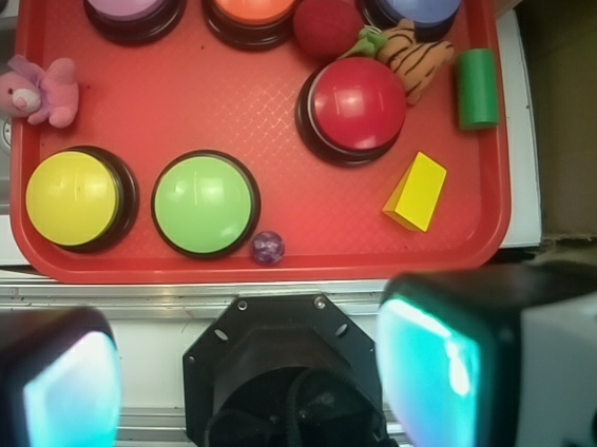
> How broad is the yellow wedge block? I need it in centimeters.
3.4 centimeters
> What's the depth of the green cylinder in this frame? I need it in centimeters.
27.0 centimeters
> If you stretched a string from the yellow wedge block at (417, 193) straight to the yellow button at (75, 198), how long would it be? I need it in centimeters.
26.5 centimeters
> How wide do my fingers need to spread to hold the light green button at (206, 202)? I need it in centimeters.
8.2 centimeters
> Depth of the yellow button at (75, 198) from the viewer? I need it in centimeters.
25.8 centimeters
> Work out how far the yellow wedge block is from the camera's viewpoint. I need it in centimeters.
27.4 centimeters
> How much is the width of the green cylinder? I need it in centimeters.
3.0 centimeters
